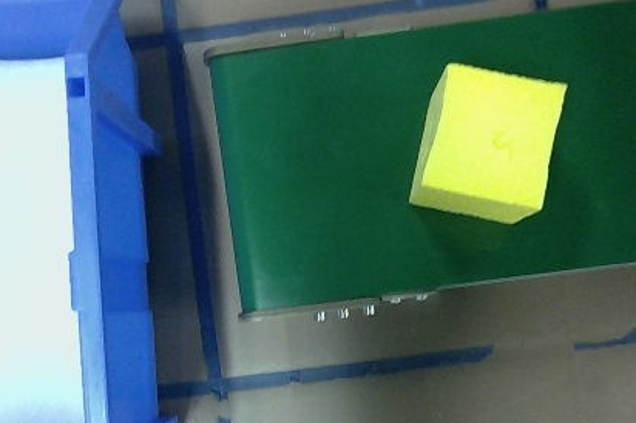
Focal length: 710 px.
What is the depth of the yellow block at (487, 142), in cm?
35.7
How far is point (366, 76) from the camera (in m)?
0.401
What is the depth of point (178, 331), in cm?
47.7
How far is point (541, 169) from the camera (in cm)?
35.2
